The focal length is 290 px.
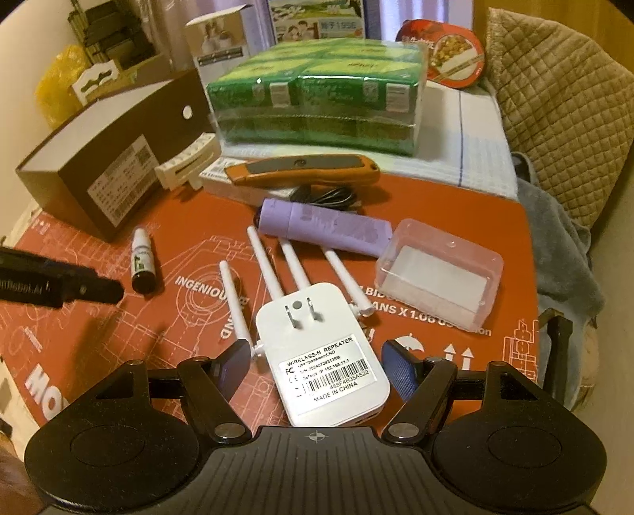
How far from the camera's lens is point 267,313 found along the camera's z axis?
174 millimetres

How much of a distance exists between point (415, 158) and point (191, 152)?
0.871 feet

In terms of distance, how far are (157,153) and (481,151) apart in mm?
418

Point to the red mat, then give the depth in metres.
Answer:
(190, 262), 0.263 metres

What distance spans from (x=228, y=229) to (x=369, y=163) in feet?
0.49

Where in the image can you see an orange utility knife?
(301, 170)

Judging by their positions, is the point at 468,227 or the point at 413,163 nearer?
the point at 468,227

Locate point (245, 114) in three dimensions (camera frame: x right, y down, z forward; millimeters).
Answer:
(-90, -203, 331)

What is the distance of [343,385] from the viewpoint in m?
0.15

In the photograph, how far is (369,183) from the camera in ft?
0.86

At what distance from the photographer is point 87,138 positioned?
45.0 centimetres

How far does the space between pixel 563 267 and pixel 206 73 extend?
2.860 feet

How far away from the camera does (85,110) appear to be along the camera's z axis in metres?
0.42

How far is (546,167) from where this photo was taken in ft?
1.67

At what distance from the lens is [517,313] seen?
19.1 cm

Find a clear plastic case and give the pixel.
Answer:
[440,273]

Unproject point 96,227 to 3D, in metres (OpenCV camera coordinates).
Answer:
(-0.259, -0.055, 0.277)

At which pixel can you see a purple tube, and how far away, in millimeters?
(325, 230), 226 millimeters

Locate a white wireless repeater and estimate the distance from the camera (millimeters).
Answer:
(325,357), 156 millimeters

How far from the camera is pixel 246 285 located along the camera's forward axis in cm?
23.9

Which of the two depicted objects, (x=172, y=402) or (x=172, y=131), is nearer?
(x=172, y=402)

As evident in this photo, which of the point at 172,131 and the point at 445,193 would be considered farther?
the point at 172,131
